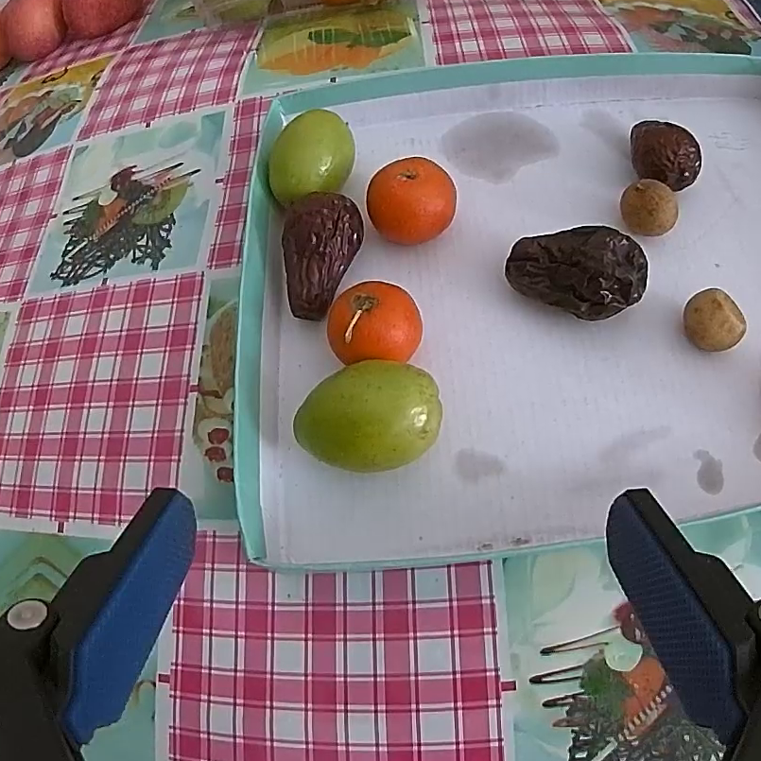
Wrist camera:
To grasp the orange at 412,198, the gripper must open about 3.8 cm.
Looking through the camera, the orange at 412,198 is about 23.4 cm away.
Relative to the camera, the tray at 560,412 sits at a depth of 21.3 cm.
